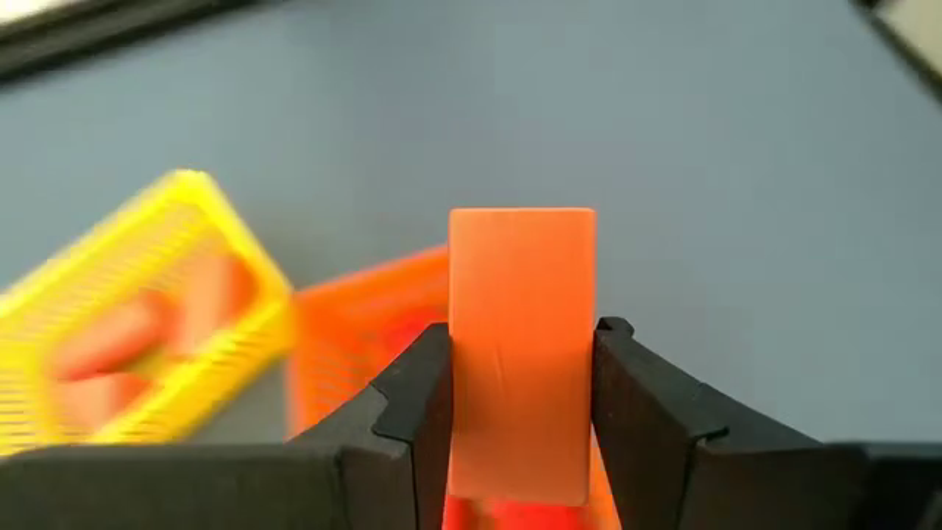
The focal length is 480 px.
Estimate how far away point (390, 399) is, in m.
0.070
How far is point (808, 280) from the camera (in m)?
0.244
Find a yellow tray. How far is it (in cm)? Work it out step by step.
Pixel: (178, 221)
Edge pixels: (62, 254), (189, 431)
Size in the image = √((189 - 62)² + (431 - 254)²) = 218 px
Physical size ≈ 11.8 cm
Distance = focal length · physical size / size in the image = 480 · 11.8 / 218 = 26.0 cm
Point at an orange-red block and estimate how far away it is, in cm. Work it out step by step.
Pixel: (521, 249)
Edge pixels: (522, 209), (522, 501)
Size in the image = 501 - 209 = 292 px
Physical size ≈ 5.8 cm
Distance = focal length · physical size / size in the image = 480 · 5.8 / 292 = 9.5 cm
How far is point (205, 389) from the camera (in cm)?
23.6
